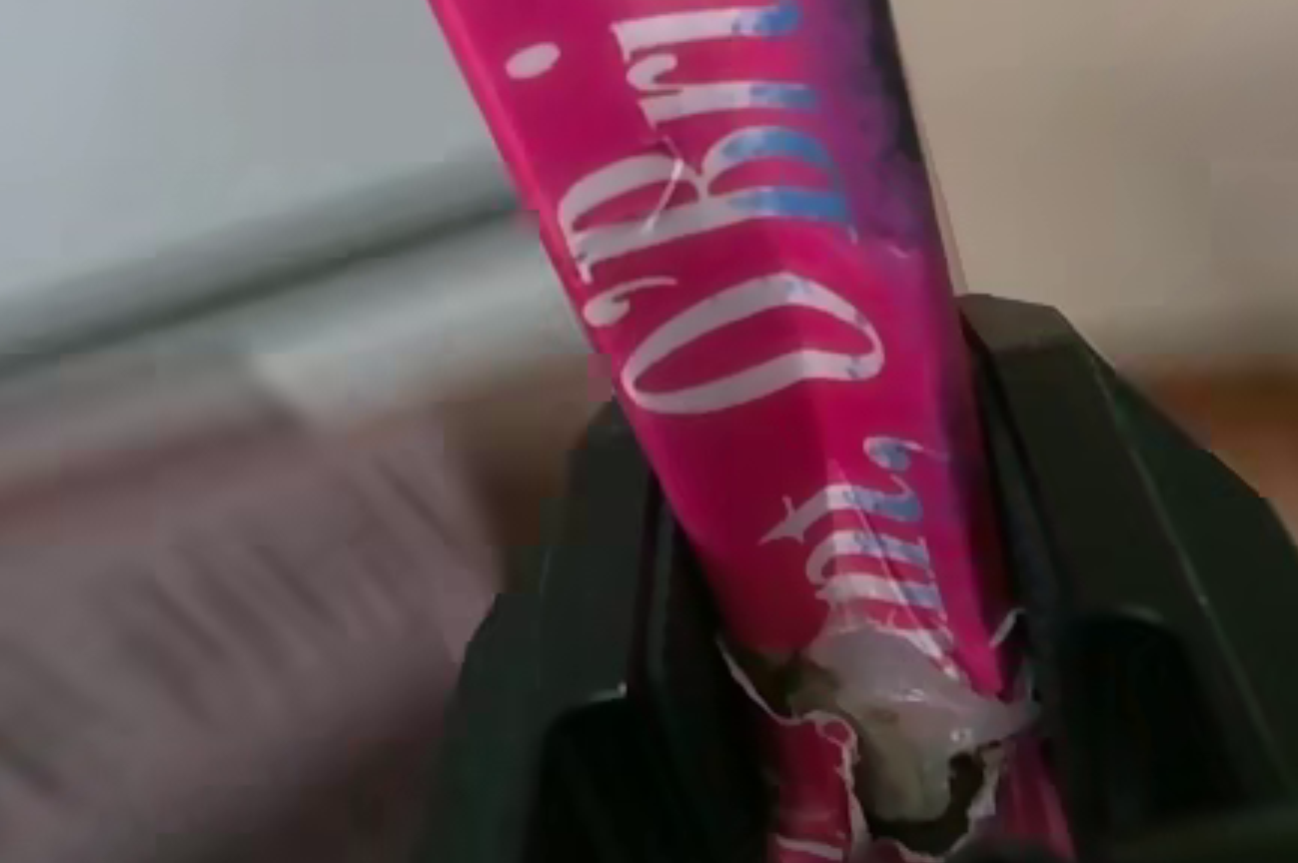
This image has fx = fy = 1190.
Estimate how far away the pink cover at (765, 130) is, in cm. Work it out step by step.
Actual size ≈ 2.0 cm
Opposite edges: (539, 225), (899, 75)
Size in the image = √((899 - 539)² + (225 - 75)²) = 390 px
Depth = focal length · actual size / size in the image = 1190 · 2.0 / 390 = 6.1 cm
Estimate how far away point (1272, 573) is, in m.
0.062
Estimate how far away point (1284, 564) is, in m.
0.062
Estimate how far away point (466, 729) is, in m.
0.063
